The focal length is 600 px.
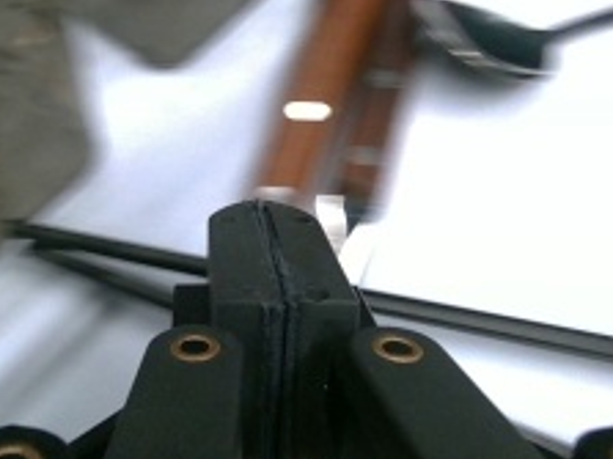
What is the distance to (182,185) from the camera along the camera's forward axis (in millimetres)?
154

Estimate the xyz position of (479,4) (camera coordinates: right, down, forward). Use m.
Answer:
(0.055, -0.073, 0.202)

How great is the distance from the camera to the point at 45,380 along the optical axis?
12.7 centimetres

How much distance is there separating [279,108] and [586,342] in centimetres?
9.6

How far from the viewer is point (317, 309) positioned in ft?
0.256

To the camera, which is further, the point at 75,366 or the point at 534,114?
the point at 534,114

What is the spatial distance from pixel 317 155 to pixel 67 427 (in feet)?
0.288

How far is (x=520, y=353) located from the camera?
149mm

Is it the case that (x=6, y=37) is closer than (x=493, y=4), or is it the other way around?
(x=6, y=37)

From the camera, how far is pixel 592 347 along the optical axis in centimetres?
15.3

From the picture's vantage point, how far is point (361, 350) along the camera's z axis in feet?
0.240

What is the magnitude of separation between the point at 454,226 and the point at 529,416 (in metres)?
0.048

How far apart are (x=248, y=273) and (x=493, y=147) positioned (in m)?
0.113

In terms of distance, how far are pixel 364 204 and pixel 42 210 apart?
81 millimetres

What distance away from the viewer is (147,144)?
15.8cm

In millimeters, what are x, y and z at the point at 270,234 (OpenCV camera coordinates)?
(-6, 1, 95)

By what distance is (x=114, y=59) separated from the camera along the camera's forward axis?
6.65 inches

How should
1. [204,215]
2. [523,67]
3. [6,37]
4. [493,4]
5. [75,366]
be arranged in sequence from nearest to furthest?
[6,37]
[75,366]
[204,215]
[523,67]
[493,4]

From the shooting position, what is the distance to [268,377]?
0.079 m

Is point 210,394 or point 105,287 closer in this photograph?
point 210,394

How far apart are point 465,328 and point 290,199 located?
5.1 cm

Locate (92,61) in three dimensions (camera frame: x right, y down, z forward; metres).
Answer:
(-0.063, -0.050, 0.167)

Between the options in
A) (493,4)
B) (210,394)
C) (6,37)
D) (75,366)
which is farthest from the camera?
(493,4)
